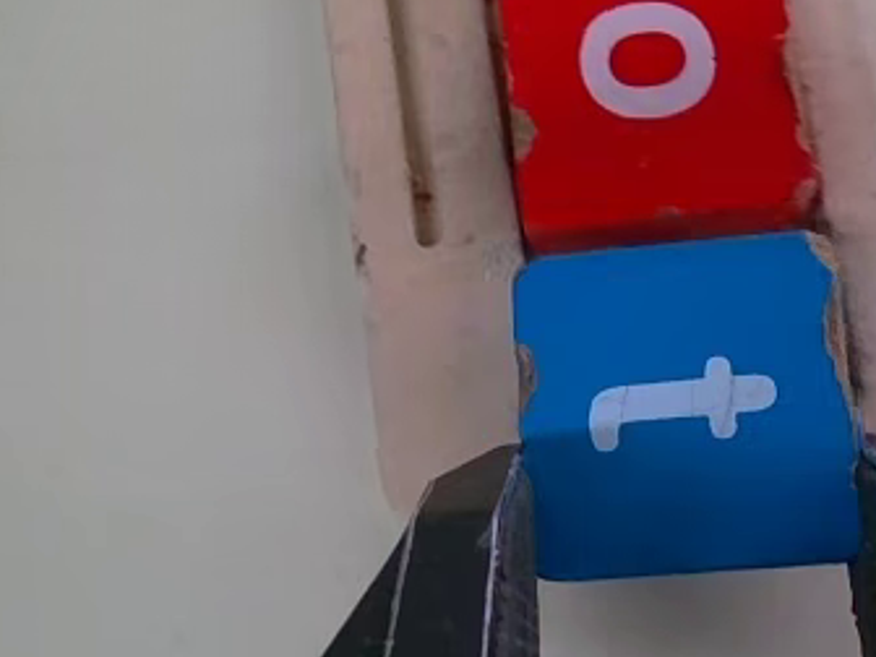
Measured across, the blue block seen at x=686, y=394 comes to 0.030 metres.
